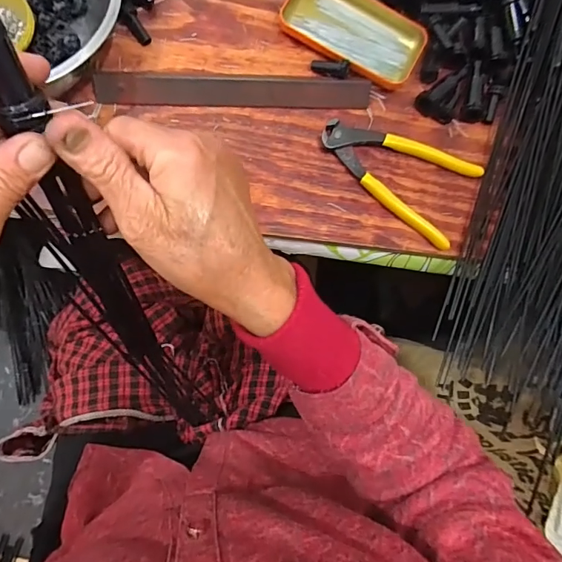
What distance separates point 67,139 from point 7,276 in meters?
1.00

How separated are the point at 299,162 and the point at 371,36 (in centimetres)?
17.0

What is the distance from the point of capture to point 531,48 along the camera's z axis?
18.95 inches

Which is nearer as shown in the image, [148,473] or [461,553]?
[461,553]

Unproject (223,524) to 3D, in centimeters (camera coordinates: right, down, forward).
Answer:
(-3.7, 15.7, 29.0)

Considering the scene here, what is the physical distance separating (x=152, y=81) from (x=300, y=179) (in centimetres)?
16.8

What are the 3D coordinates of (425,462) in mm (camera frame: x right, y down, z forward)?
(91, 115, 290)

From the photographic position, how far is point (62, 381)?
545mm

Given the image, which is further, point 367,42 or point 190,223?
point 367,42

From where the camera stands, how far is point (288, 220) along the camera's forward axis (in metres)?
0.43

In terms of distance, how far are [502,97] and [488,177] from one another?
89mm

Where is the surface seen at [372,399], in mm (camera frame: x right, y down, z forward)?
(55, 71, 271)

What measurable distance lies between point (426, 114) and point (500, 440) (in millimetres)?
477

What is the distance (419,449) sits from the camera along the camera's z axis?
0.940 feet

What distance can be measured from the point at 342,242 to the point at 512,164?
198 mm

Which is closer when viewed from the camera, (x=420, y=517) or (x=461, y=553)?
(x=461, y=553)

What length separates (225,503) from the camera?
0.32 metres

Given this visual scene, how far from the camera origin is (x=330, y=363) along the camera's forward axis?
262mm

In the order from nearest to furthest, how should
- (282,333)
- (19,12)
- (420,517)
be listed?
(282,333), (420,517), (19,12)

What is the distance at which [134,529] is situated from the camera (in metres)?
0.32

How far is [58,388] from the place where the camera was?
0.55m

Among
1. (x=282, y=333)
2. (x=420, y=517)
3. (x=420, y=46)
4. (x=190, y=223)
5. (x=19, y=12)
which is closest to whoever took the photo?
(x=190, y=223)

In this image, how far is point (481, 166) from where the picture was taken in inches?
18.12
